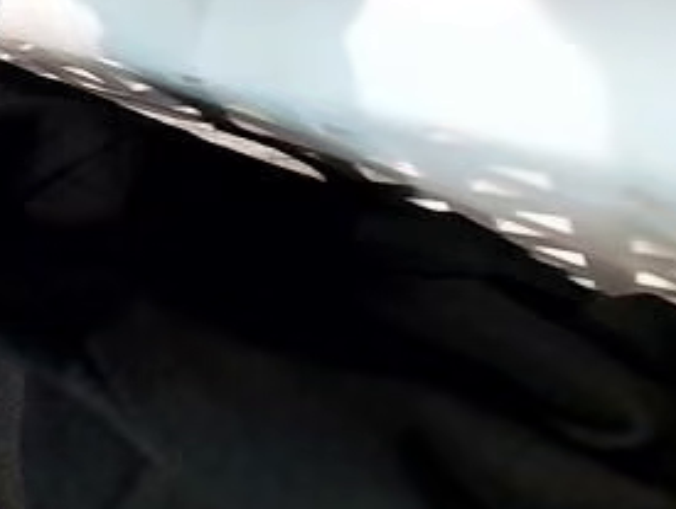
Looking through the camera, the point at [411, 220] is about 0.13 meters away.
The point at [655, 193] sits 0.07 meters from the camera.
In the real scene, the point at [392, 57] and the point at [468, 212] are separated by 0.04 meters, point to point.
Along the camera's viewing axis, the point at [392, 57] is 0.08 meters out.
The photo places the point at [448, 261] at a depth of 0.12 meters.
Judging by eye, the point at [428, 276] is 0.13 meters from the camera.
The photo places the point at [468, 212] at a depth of 0.11 meters.
